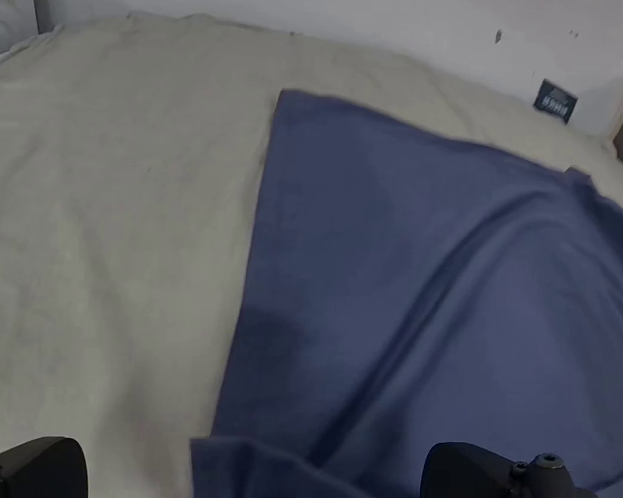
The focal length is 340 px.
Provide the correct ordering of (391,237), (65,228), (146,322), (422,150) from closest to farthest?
(146,322)
(65,228)
(391,237)
(422,150)

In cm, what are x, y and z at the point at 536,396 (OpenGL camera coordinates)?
(16.5, -9.9, -19.6)

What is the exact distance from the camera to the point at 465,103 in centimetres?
63.8

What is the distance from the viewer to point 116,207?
0.233 metres

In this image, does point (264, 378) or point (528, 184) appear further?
point (528, 184)

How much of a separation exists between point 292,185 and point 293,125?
0.115 meters

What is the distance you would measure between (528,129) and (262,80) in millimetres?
608

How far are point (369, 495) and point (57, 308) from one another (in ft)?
0.673

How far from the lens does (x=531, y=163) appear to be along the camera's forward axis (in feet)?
1.583

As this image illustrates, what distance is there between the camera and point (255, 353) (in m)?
0.177

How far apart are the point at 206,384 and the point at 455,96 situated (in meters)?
0.740

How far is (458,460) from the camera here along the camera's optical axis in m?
0.074

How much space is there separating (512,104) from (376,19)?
1.581 ft

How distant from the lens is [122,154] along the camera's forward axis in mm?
282

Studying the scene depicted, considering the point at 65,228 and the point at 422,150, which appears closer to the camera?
the point at 65,228

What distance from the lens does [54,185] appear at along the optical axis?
23.7cm

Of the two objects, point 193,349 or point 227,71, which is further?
point 227,71

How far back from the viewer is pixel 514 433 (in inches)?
6.86

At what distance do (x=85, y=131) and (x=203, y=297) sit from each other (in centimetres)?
26.2

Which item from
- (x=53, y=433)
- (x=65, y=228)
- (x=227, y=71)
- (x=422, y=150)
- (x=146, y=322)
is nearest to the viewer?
(x=53, y=433)

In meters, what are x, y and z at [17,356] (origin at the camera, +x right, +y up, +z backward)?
(-0.166, -0.059, -0.137)

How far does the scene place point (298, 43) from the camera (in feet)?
2.412

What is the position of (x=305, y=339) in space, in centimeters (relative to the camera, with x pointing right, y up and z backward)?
(-0.3, -5.2, -19.1)
